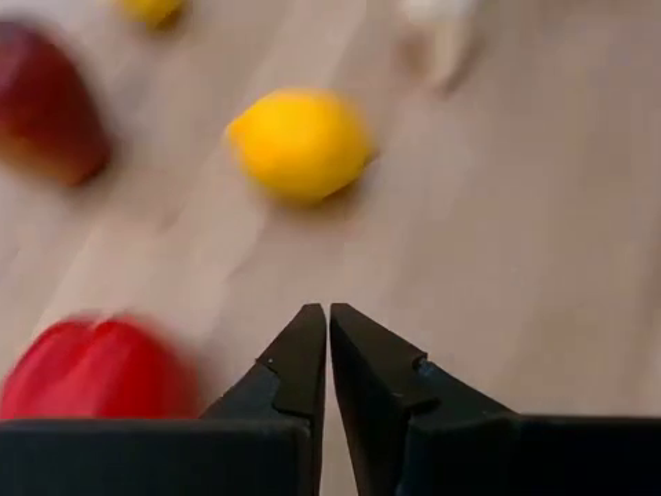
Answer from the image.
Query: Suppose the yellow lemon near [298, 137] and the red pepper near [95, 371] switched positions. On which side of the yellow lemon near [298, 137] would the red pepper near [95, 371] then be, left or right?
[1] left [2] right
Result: [2]
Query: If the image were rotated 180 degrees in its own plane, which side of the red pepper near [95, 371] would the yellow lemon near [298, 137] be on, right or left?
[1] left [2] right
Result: [1]
